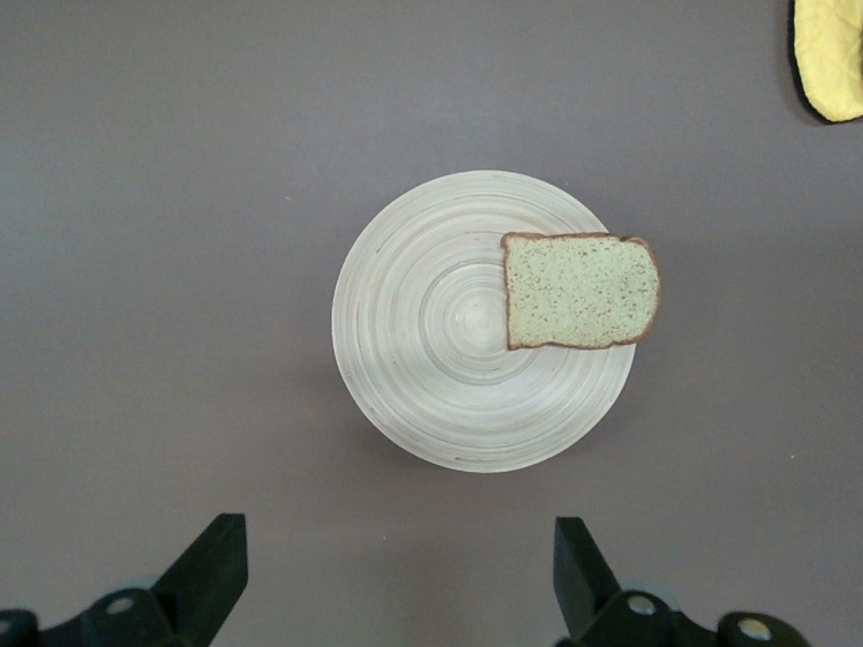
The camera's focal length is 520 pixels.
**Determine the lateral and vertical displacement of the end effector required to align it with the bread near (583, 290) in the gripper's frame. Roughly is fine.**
148 millimeters to the right and 70 millimeters up to line up with the bread near (583, 290).

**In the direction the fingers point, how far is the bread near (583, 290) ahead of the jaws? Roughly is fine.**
About 333 millimeters, forward only.

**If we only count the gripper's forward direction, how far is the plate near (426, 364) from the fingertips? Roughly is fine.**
The plate near (426, 364) is 380 millimeters ahead.

